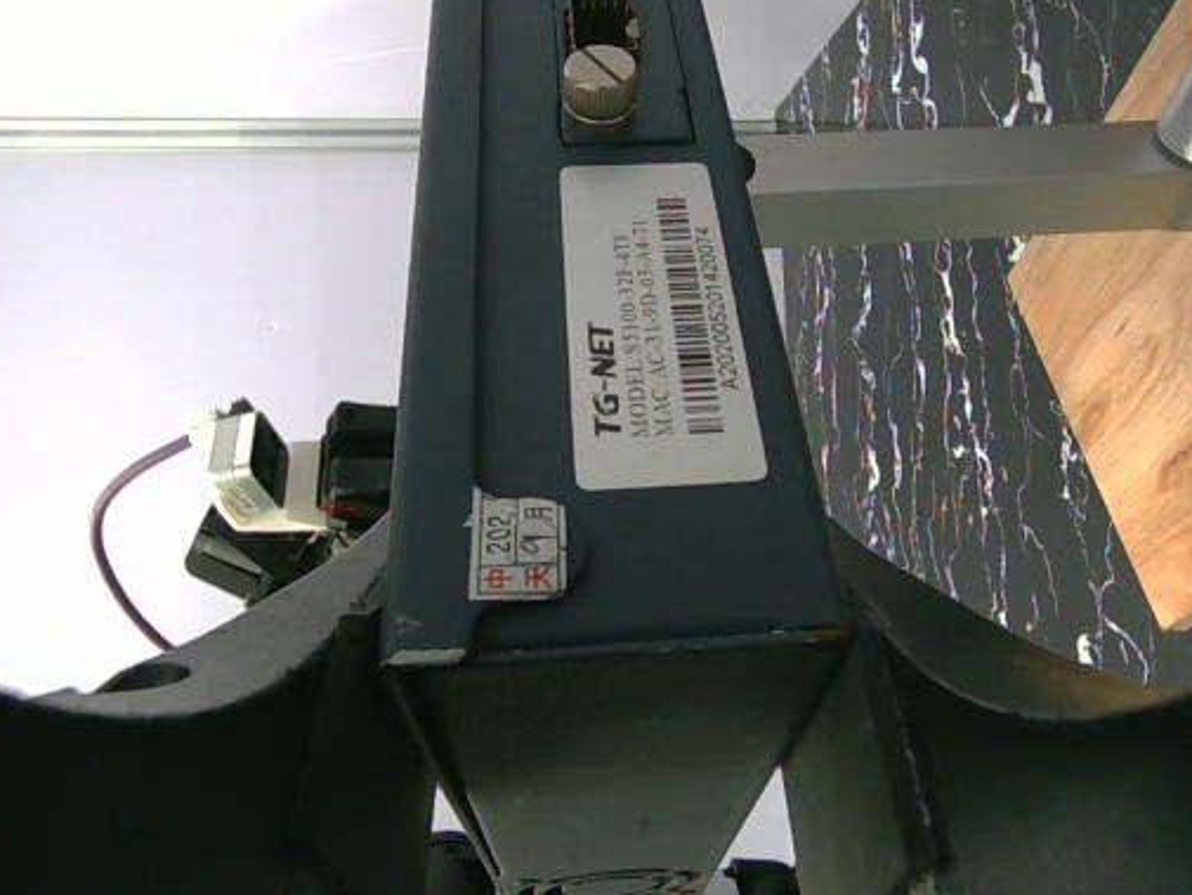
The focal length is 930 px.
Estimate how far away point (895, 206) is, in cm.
31.7
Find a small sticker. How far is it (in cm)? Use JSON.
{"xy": [515, 532], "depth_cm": 9.0}
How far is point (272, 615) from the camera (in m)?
0.089
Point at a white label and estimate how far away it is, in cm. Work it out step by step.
Pixel: (664, 397)
Endpoints: (570, 329), (737, 321)
Size in the image = √((737 − 570)² + (329 − 321)²) = 167 px
True size ≈ 2.0 cm
Distance from the camera = focal length × true size / size in the image = 930 × 2.0 / 167 = 11.1 cm
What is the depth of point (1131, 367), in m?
0.447
